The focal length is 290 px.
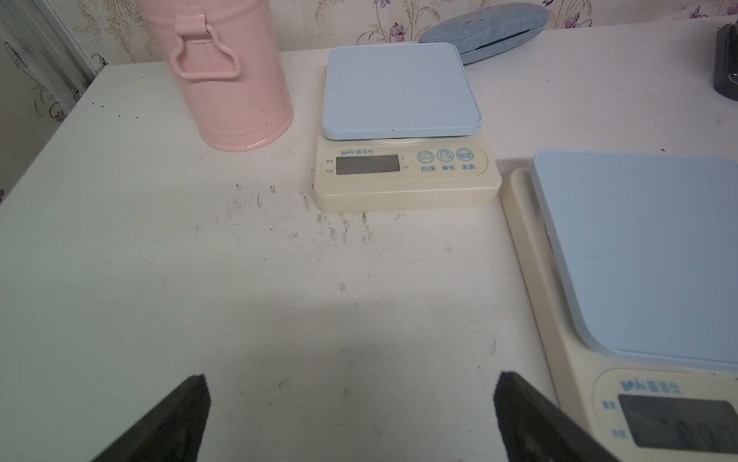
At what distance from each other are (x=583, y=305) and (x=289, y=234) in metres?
0.173

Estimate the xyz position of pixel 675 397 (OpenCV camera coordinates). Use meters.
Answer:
(0.132, 0.067, 0.137)

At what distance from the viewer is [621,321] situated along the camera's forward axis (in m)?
0.141

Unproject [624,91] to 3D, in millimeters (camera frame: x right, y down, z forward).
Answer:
(253, -131, 304)

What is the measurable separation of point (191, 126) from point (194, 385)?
263mm

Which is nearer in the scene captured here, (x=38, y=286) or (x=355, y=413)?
(x=355, y=413)

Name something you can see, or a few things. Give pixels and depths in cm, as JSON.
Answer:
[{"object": "case", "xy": [484, 31], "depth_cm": 31.1}, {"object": "table", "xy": [120, 281], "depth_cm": 18.9}, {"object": "cup", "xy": [234, 77], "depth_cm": 20.6}]

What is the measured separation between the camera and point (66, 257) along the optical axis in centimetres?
19.8

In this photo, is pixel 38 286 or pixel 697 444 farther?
pixel 38 286

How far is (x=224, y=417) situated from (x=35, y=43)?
1.485 ft

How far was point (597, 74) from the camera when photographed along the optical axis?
0.320 m

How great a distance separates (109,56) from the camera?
0.350 metres

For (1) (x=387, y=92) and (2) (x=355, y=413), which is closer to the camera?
(2) (x=355, y=413)

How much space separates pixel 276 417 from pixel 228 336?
0.051m

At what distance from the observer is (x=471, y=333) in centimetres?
17.1

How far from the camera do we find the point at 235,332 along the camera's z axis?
0.566 feet

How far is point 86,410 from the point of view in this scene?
0.150 metres

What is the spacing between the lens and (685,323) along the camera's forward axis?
0.142 m
